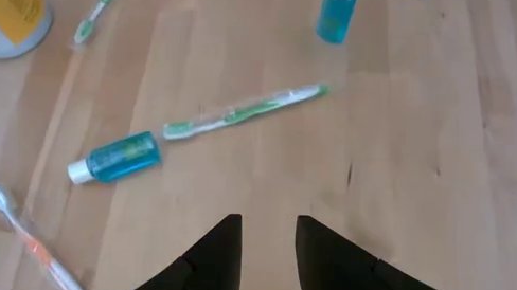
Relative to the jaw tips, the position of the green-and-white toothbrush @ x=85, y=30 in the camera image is higher.
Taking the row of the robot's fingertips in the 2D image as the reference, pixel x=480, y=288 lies below it.
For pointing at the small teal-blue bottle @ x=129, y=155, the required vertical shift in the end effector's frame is down.
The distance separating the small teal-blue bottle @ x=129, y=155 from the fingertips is 10.5 inches.
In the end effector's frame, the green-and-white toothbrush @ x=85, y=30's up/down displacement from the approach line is 2.9 inches up.
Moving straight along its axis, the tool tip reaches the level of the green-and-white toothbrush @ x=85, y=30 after 13.8 inches.
